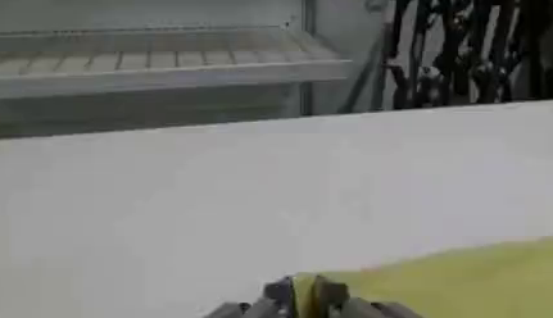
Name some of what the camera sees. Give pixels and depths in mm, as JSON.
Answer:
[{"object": "T-shirt", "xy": [536, 295], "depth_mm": 225}, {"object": "bench", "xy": [126, 231], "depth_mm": 275}]

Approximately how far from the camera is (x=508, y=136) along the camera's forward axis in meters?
0.428

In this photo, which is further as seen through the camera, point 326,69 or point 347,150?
point 326,69

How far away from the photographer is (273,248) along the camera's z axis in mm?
264

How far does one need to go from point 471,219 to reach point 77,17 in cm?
109.3

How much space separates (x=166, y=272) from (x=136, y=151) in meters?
0.165

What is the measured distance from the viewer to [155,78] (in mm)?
835

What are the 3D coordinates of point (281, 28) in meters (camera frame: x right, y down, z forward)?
(0.014, -0.353, 1.182)

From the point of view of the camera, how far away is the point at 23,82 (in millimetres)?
787

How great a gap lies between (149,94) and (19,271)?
994mm

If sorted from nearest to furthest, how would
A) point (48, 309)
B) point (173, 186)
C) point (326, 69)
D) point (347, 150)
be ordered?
1. point (48, 309)
2. point (173, 186)
3. point (347, 150)
4. point (326, 69)

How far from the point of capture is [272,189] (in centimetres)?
32.8

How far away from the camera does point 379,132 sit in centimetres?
42.7

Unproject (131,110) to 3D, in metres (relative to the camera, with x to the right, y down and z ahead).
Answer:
(-0.403, -0.132, 1.192)

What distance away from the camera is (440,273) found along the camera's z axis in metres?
0.241

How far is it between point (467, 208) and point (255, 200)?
15.7 centimetres

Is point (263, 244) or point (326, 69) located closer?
point (263, 244)

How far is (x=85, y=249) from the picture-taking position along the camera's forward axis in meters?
0.259
